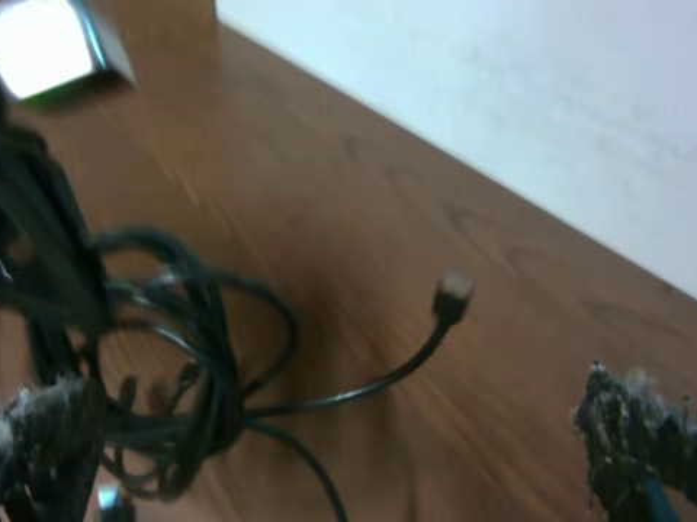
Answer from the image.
Which of the two, the point at x=193, y=242 or the point at x=484, y=126, is further from the camera?
point at x=484, y=126

Need depth of the point at x=96, y=81 from the camera. (in inches) Round it. Digits only.
7

Is the distance from the camera to the point at x=115, y=139 smaller than the distance from the camera to the point at x=561, y=77?
no

